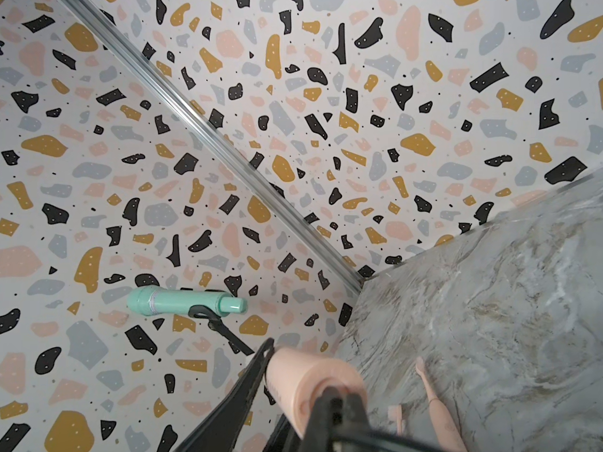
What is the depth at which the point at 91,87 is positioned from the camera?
2.529ft

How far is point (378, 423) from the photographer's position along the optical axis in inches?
20.20

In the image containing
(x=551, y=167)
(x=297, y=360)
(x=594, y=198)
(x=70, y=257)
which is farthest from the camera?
(x=70, y=257)

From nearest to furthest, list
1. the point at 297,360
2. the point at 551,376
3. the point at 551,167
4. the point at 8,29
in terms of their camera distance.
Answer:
the point at 297,360 → the point at 551,376 → the point at 551,167 → the point at 8,29

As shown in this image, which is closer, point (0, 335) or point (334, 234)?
point (0, 335)

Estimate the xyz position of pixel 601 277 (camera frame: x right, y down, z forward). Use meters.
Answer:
(0.338, 0.054, 0.375)

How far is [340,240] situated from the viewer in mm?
887

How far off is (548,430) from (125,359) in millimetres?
610

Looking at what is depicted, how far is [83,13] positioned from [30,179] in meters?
0.366

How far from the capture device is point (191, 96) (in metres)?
0.829

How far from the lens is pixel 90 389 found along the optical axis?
60.5 cm

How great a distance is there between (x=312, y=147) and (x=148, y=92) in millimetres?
390

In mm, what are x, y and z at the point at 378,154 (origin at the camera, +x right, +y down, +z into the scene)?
(154, -132, 696)

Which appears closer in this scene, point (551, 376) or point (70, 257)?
point (551, 376)

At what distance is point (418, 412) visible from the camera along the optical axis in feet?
1.520

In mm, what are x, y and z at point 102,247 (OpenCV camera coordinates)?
(-349, 34, 686)

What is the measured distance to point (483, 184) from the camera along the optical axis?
624 mm

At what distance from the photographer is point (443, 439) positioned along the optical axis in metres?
0.385

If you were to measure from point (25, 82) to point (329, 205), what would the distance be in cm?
62.2

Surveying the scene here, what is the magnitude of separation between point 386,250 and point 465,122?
1.133ft

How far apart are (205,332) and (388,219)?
428 mm

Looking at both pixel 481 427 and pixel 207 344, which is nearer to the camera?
pixel 481 427

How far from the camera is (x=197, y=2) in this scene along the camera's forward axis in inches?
27.01
